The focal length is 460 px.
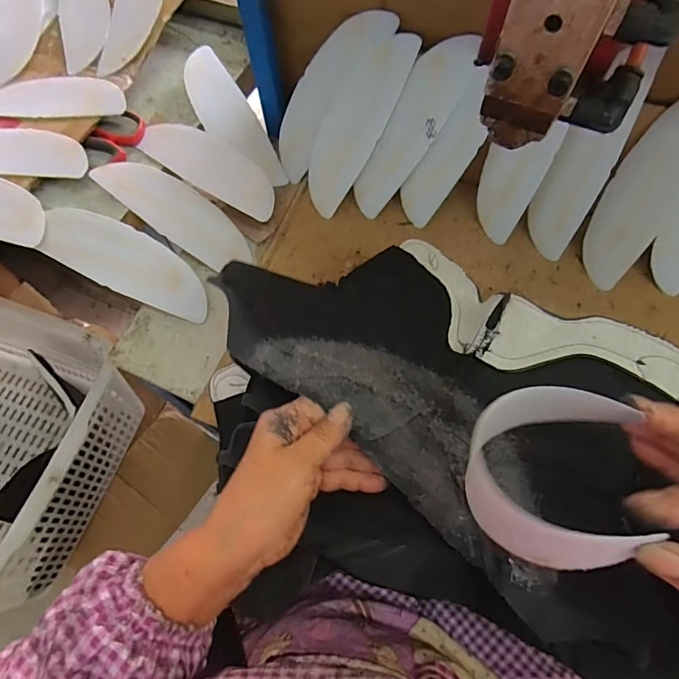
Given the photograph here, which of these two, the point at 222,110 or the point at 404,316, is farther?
the point at 222,110

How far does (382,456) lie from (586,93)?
0.237 metres

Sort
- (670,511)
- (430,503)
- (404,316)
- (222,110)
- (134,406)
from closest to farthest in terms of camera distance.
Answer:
(670,511), (430,503), (404,316), (222,110), (134,406)

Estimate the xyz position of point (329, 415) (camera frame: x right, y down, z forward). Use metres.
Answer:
(-0.007, 0.052, 0.314)

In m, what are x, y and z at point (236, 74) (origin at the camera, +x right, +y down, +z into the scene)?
(-0.141, -0.362, 0.630)

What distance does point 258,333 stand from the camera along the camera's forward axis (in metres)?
0.372

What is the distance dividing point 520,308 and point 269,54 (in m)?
0.418

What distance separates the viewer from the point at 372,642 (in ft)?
1.227

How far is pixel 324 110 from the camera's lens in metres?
0.556

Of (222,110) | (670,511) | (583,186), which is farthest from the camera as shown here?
(222,110)

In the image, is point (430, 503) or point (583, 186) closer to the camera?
point (430, 503)

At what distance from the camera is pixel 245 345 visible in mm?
366

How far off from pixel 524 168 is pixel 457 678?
489 millimetres

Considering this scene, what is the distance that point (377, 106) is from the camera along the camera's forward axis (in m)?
0.534

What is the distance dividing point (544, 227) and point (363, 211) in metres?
0.212

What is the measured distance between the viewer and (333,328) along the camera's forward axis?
1.230ft

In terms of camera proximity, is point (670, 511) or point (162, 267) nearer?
point (670, 511)

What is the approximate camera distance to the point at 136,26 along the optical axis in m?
0.617

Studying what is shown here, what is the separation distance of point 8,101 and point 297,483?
0.653 metres

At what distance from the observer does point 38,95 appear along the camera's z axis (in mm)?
594

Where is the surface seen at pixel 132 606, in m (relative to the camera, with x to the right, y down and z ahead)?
(-0.117, 0.150, 0.260)

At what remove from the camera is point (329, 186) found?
57.3 cm

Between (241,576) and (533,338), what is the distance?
26.2 cm
